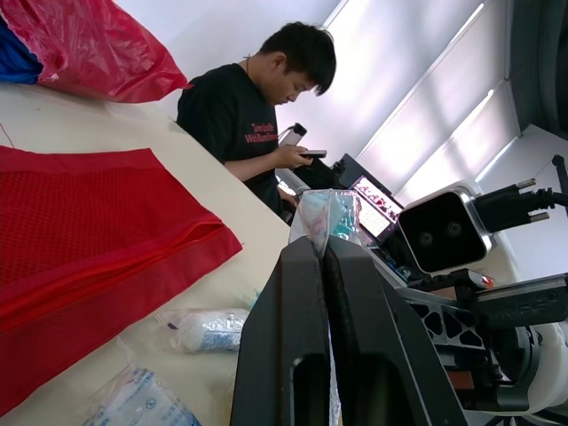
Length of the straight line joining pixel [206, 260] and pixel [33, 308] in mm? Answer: 173
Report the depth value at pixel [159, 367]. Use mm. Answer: 216
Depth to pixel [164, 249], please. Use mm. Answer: 300
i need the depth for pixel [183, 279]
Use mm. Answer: 294
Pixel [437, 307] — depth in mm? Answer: 148
